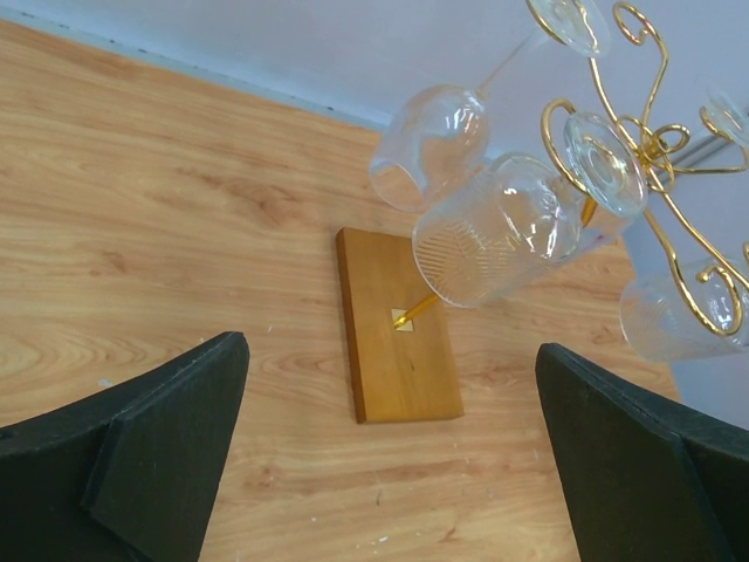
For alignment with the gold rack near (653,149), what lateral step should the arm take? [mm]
right 161
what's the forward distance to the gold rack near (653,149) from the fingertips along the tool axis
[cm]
18.8
